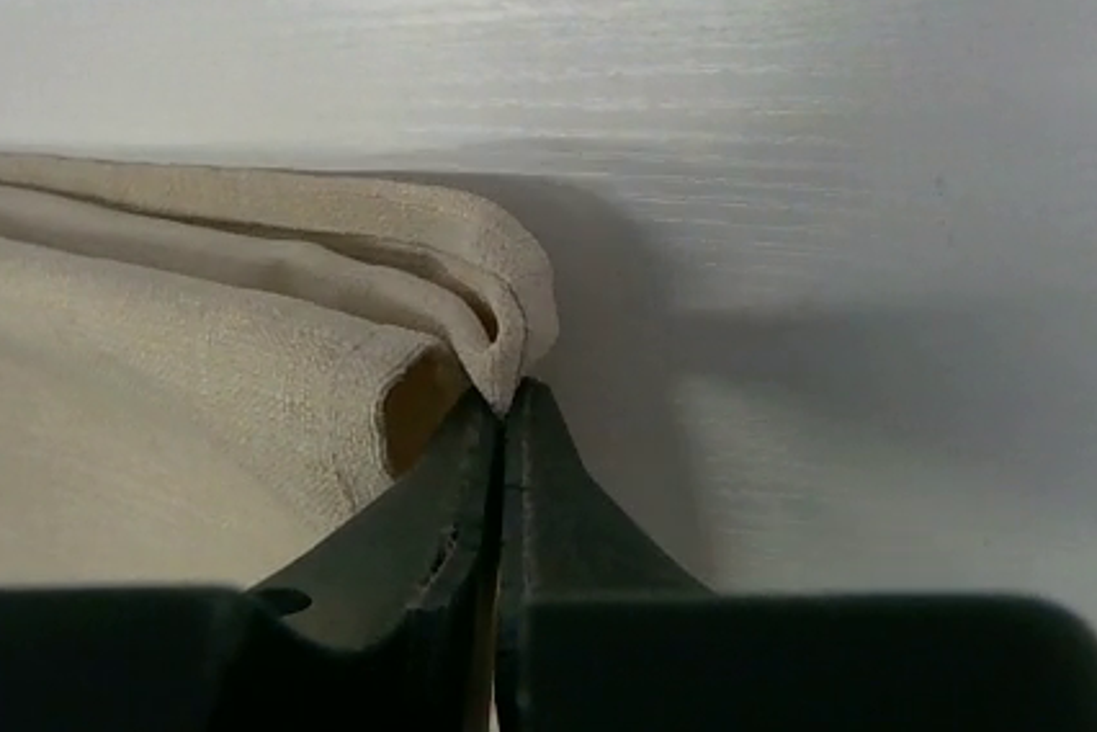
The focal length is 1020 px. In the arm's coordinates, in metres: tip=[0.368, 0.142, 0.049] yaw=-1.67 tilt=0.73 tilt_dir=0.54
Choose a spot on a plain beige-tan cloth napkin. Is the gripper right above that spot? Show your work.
Plain beige-tan cloth napkin: pixel (57, 369)
Going straight down, the gripper lands at: (578, 355)
Error right in the picture ≈ -0.117 m
Error up in the picture ≈ -0.020 m
Picture right, in the arm's axes = (cos(yaw), sin(yaw)) = (cos(-1.67), sin(-1.67)) = (-0.099, -0.995)
Picture up, in the arm's axes = (-sin(yaw), cos(yaw)) = (0.995, -0.099)
Move = error right · picture right + error up · picture up = -0.117 · (-0.099, -0.995) + (-0.020) · (0.995, -0.099) = (-0.008, 0.118) m
Target = tip + move = (0.368, 0.142) + (-0.008, 0.118) = (0.360, 0.260) m
Distance to move = √((-0.008)² + 0.118²) = 0.118 m
Lined up (within 0.02 m)? 0.118 ≥ 0.02, so no
